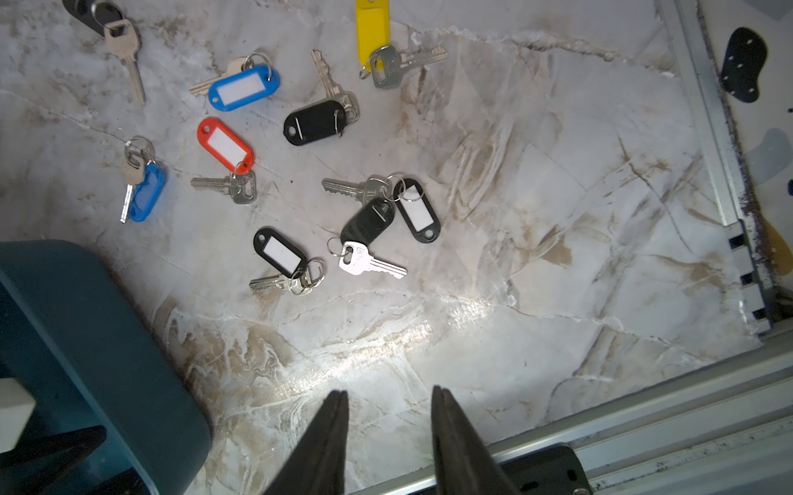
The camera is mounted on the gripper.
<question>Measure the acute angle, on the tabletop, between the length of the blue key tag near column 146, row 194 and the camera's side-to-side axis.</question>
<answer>50°</answer>
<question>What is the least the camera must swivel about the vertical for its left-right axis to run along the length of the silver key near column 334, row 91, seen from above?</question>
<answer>49°</answer>
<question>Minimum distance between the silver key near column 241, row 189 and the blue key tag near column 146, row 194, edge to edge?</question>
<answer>2 centimetres</answer>
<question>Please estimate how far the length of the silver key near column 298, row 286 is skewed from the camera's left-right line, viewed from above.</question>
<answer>1°</answer>
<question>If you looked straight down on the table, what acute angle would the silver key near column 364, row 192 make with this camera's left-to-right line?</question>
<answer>2°</answer>
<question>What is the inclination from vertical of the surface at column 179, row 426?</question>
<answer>10°</answer>
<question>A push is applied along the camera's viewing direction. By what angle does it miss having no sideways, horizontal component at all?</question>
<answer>11°</answer>
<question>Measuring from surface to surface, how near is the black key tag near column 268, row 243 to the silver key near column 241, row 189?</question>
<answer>2 centimetres</answer>
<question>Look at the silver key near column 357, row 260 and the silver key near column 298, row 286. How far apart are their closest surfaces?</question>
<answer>3 centimetres</answer>
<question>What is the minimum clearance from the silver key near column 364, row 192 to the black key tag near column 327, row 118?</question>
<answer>3 centimetres</answer>
